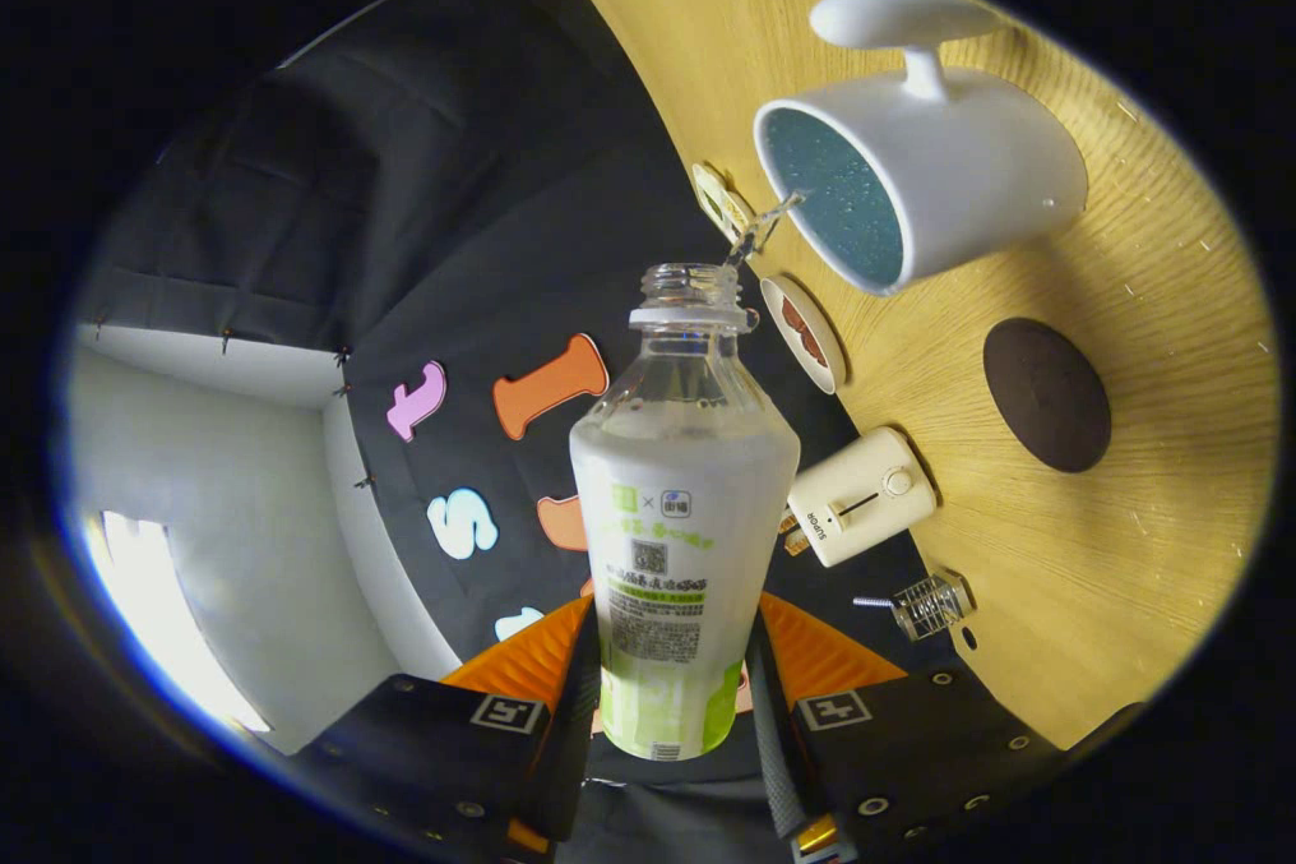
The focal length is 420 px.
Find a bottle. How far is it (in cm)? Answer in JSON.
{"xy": [683, 507], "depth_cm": 8.7}
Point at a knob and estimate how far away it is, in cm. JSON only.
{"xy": [898, 481], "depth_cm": 37.0}
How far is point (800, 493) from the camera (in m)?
0.425
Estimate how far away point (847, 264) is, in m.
0.098
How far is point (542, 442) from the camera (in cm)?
88.8
